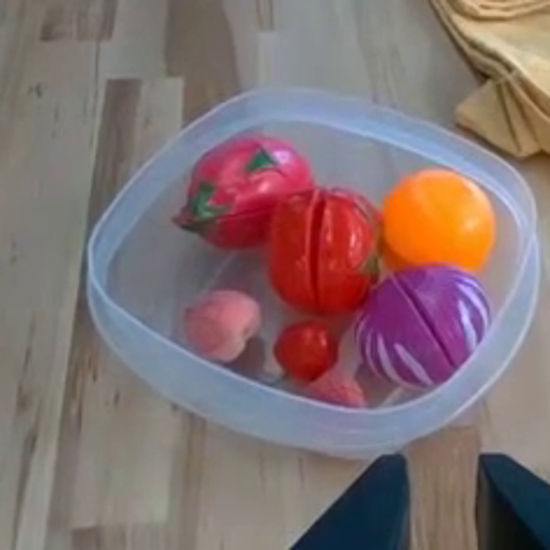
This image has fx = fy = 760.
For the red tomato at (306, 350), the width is 2.5 centimeters.
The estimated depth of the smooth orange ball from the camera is 33.3 centimeters.
